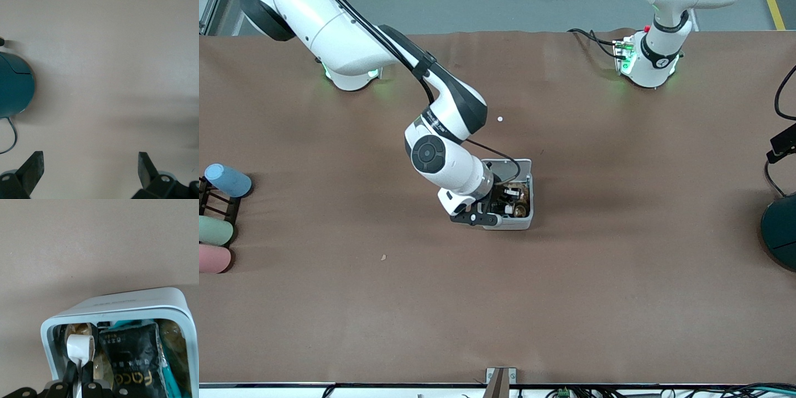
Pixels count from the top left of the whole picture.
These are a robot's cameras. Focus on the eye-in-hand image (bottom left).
> Does the spot at pixel 146,357 appear deeper in the image than the spot at pixel 18,216? Answer in JSON.
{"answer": false}
> how far away is the crumpled black wrapper @ 133,356 from the camera in this shot
Give it in m. Roughly is fine. Answer in JSON.
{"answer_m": 0.17}
> I'd like the distance from the camera to the spot at pixel 92,263. Give it in m. Roughly is fine. Answer in JSON.
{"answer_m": 0.29}
> How far does the crumpled black wrapper @ 133,356 sit from the spot at pixel 146,357? Give it in m. Roughly is fine. Answer in JSON.
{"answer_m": 0.01}
> Need depth of the spot at pixel 158,356 from the camera. Give it in m. Roughly is fine. Answer in JSON.
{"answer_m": 0.17}
> Please verify whether the lens is less than 0.5m from the spot at pixel 50,264. Answer in JSON.
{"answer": true}
